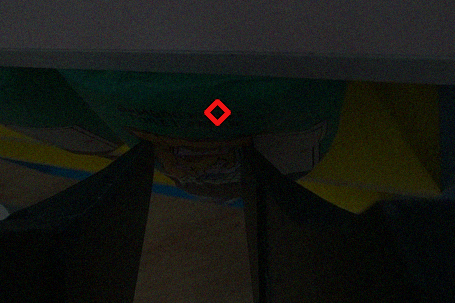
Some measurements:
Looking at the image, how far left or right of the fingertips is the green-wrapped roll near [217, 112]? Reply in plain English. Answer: The TCP must translate sideways to align with the green-wrapped roll near [217, 112], by 0.009 m to the right.
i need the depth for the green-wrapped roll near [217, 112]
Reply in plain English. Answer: The distance from the camera to the green-wrapped roll near [217, 112] is 0.101 m.
